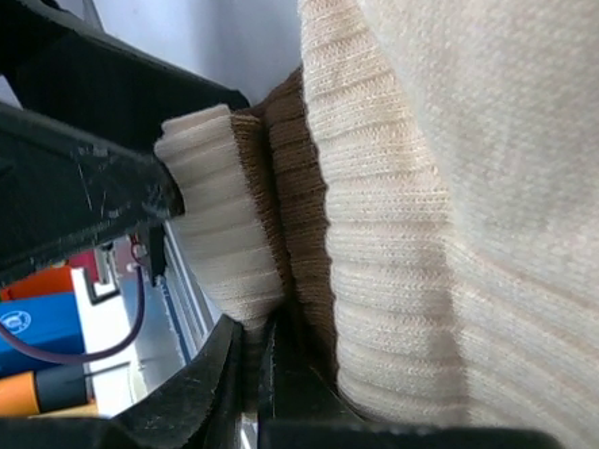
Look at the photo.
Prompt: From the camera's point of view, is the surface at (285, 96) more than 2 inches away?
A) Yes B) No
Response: A) Yes

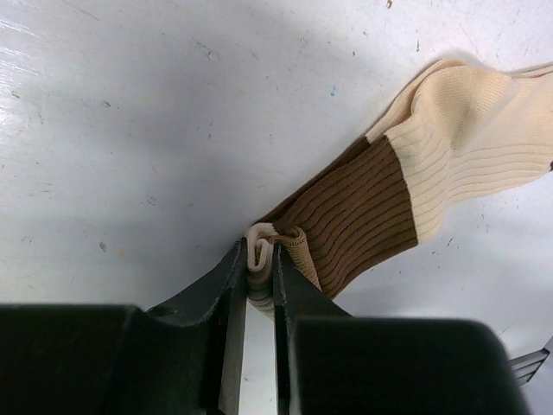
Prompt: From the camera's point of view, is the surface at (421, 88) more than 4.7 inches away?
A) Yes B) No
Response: A) Yes

